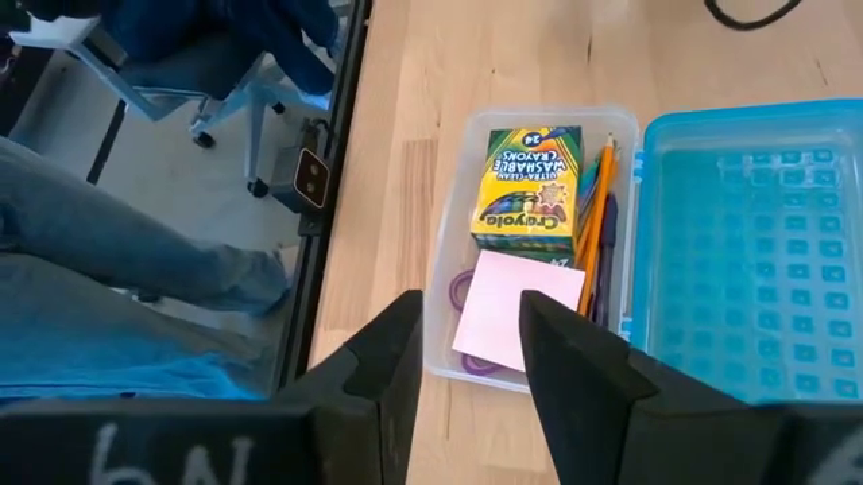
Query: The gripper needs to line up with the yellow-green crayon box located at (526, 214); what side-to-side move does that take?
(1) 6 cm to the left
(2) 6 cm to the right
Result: 2
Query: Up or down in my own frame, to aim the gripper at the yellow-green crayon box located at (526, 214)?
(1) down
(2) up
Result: 1
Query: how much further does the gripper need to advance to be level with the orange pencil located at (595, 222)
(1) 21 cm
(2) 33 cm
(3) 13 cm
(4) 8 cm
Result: 1
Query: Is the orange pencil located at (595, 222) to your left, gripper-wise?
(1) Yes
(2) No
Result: 2
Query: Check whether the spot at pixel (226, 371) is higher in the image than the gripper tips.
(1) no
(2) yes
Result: 1
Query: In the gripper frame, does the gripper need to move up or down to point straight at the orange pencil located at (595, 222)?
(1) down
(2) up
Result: 1
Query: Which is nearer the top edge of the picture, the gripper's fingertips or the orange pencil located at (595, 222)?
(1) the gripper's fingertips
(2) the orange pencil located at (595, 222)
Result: 2
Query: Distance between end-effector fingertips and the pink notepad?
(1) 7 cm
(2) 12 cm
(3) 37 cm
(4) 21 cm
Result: 4
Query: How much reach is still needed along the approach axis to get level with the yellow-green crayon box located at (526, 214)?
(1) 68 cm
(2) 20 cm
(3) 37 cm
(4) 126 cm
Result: 2
